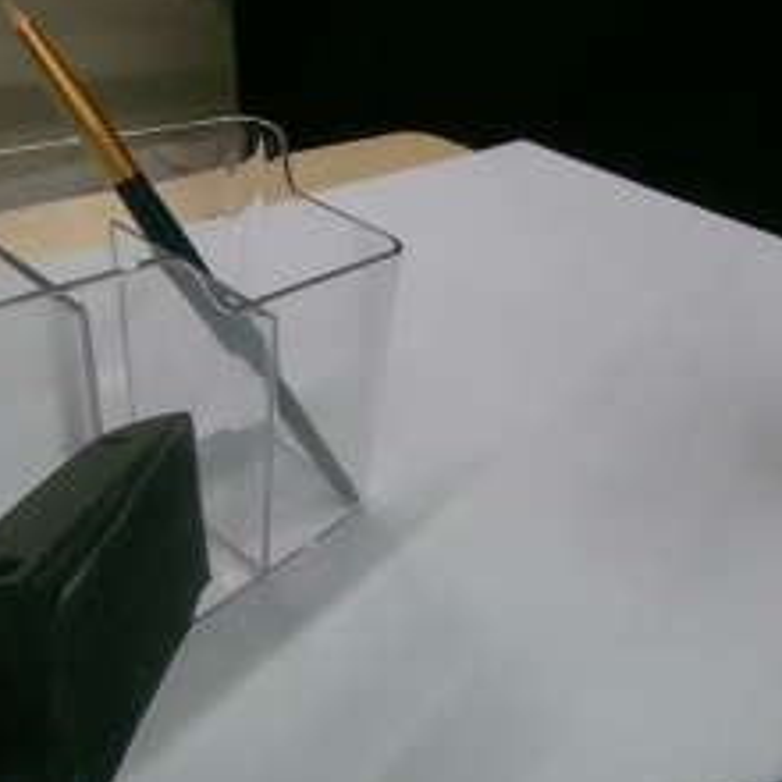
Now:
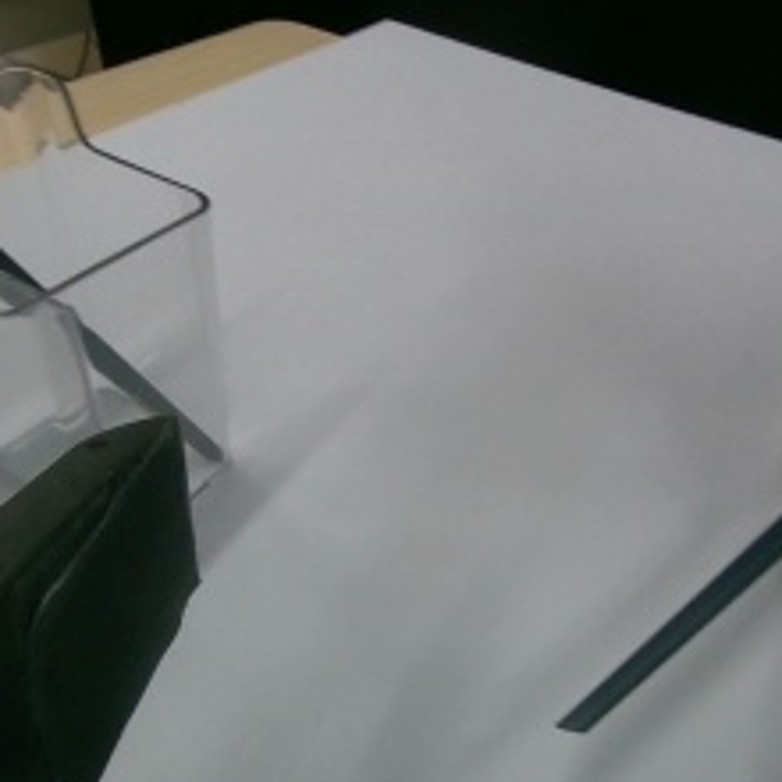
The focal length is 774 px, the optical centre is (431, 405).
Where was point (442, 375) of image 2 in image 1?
[567, 455]
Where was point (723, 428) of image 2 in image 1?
out of view
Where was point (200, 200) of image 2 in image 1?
[395, 244]
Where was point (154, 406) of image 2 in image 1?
[306, 437]
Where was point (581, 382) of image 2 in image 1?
[705, 480]
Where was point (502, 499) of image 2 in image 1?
[626, 581]
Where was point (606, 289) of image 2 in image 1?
[730, 398]
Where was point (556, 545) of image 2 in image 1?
[680, 634]
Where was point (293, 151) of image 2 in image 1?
[431, 240]
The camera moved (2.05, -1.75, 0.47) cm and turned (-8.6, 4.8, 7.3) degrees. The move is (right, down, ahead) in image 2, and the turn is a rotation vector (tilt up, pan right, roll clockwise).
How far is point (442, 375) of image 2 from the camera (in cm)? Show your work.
Same point in image 1: (567, 455)
Lens distortion: small
Corrected for the turn = (567, 455) rotated by (8.6, -4.8, -7.3) degrees = (499, 325)
Shift in x = 499 - 442 = 57 px
Pixels from centre = 499 - 431 = 68 px
Depth = (focal length * move right - pixels from centre * move ahead) / shift = (774 * 2.05 - 68 * 0.47) / 57 = (1586.7 - 31.96) / 57 = 1554.74 / 57 = 27.3 cm
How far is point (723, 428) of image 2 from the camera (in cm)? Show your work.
Same point in image 1: out of view, so can't triangulate
Depth by eye ≈ 26.5 cm
